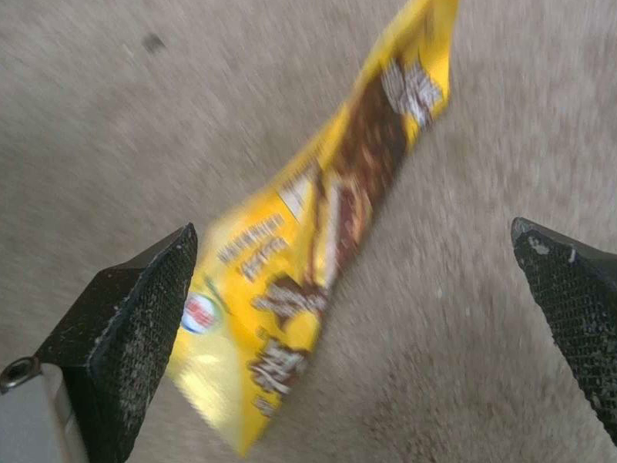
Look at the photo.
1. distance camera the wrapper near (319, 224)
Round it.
Approximately 0.18 meters.
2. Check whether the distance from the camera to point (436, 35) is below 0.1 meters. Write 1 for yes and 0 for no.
0
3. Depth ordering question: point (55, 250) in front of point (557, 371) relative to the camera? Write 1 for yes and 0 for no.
0
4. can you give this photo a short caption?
yellow wrapper on the ground
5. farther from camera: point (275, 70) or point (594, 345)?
Point (275, 70).
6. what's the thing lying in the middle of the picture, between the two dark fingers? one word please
wrapper
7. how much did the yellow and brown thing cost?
can't tell from the photo
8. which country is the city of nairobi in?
nairobi is in kenya.
